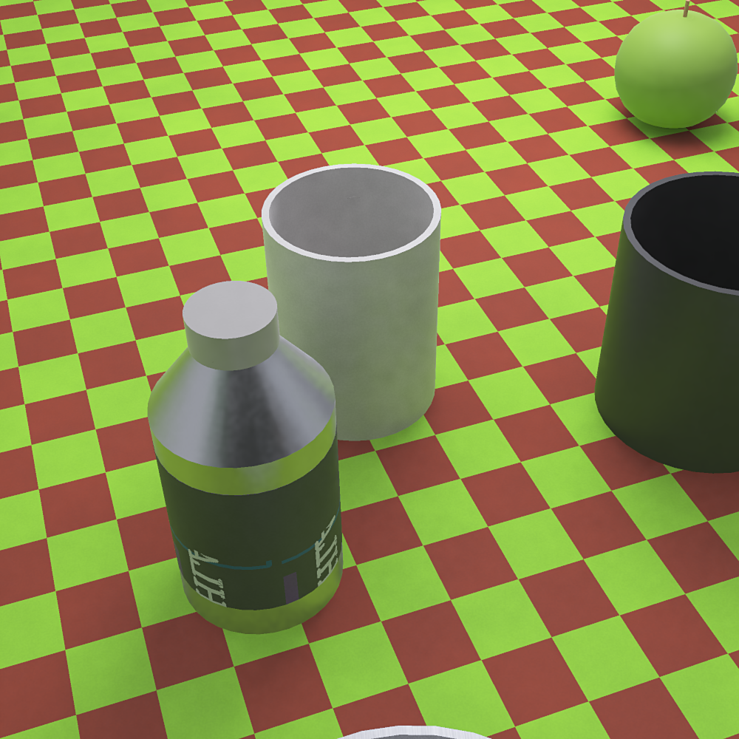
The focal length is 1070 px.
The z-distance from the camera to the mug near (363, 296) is 16.7 in.
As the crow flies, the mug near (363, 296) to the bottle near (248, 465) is 4.3 in.
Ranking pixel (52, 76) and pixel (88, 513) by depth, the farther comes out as pixel (52, 76).
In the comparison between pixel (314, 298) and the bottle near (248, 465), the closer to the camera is the bottle near (248, 465).
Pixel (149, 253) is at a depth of 23.2 in.
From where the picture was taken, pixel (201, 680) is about 15.2 in away.
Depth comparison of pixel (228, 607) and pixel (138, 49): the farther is pixel (138, 49).
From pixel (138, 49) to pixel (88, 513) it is 17.9 in.
